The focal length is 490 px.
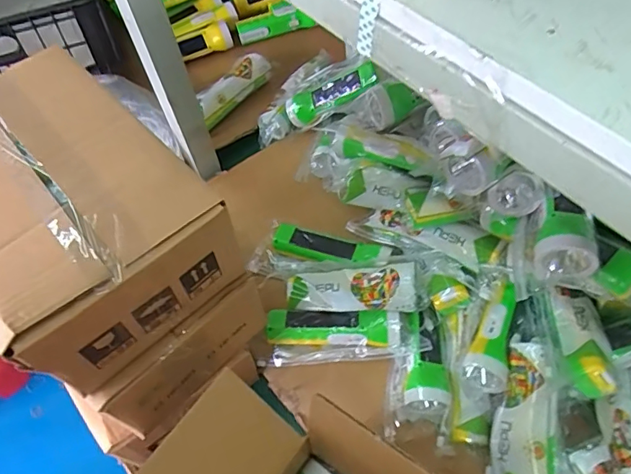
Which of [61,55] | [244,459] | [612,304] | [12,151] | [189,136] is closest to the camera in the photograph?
[244,459]

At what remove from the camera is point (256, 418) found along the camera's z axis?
369 millimetres

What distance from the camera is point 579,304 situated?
0.537 metres

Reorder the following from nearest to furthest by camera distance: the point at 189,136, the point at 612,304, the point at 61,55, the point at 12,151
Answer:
the point at 12,151 → the point at 61,55 → the point at 612,304 → the point at 189,136

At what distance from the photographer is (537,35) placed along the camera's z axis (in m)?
0.249

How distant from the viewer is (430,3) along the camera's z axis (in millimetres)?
268

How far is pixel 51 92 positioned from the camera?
0.440 metres

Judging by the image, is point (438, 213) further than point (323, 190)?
No

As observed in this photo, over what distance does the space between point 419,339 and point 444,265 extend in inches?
3.82

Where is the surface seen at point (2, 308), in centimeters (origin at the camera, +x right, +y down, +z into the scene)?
(-20.9, 4.7, 32.8)

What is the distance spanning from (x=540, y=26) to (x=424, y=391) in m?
0.419

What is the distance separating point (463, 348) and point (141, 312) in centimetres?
35.5

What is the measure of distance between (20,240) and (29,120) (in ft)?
0.428

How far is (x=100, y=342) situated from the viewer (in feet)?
1.209

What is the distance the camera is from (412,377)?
584 millimetres

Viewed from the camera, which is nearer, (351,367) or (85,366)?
(85,366)

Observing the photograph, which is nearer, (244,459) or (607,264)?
(244,459)

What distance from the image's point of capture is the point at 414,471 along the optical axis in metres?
0.297

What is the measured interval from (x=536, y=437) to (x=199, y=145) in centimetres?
60.9

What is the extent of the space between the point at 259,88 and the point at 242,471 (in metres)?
0.709

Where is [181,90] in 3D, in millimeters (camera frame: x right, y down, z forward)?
(-184, -201, 678)

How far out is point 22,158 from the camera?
418 millimetres

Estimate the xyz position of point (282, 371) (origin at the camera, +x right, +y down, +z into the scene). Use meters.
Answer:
(-0.042, 0.172, 0.631)
